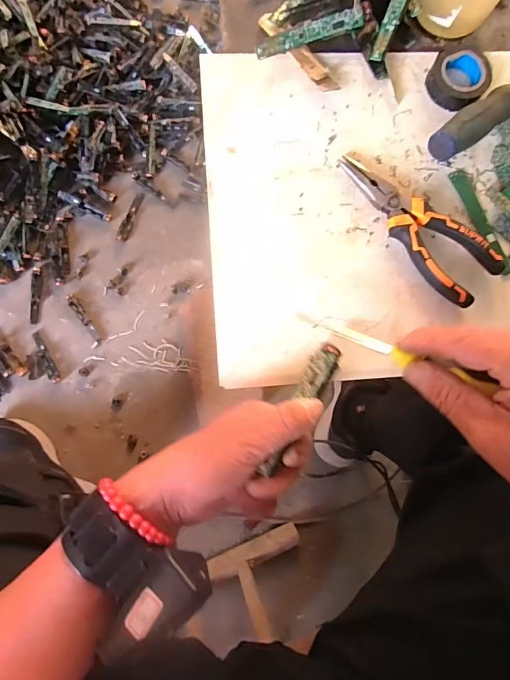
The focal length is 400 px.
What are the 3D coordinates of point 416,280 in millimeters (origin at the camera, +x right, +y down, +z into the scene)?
(134, -50, 338)

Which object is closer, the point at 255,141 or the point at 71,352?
the point at 255,141

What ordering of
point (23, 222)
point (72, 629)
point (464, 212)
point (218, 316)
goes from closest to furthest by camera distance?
1. point (72, 629)
2. point (218, 316)
3. point (464, 212)
4. point (23, 222)

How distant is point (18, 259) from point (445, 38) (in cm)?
70.5

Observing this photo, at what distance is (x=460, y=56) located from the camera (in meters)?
0.345

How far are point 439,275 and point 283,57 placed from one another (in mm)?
231

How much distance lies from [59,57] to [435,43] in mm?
694

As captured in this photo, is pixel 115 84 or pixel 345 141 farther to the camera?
pixel 115 84

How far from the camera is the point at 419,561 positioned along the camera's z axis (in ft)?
1.136

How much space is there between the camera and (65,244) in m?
0.729

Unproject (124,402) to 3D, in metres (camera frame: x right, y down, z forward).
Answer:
(-0.231, 0.110, 0.717)

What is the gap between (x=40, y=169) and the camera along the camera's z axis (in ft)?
2.268

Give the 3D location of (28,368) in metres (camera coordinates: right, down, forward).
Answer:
(-0.397, 0.049, 0.704)

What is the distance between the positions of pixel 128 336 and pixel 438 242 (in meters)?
0.557

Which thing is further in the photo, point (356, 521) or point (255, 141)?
point (356, 521)

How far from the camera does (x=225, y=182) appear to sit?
32.7cm

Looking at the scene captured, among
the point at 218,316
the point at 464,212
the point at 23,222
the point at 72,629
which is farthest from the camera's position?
the point at 23,222

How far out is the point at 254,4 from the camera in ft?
1.183

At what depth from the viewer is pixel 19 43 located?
2.338 feet

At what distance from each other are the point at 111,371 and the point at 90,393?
52 millimetres

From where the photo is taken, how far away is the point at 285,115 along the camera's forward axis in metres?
0.342

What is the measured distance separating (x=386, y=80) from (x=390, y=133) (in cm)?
4.9

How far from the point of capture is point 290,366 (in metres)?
0.318
